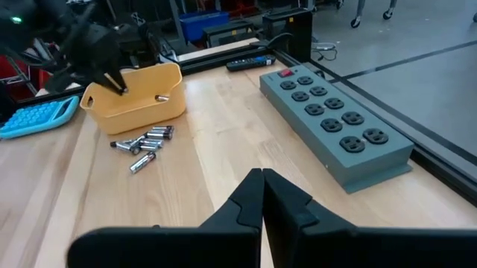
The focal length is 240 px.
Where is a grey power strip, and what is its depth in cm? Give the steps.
Location: (332, 122)
Opposite edges: (308, 147), (357, 104)
Size in the image = √((357 − 308)² + (147 − 104)²) = 65 px
True size ≈ 11.2 cm
Depth = focal length × true size ÷ size in the image = 240 × 11.2 ÷ 65 = 41.4 cm
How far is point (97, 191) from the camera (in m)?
0.389
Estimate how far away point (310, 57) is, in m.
2.475
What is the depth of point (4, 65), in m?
1.309
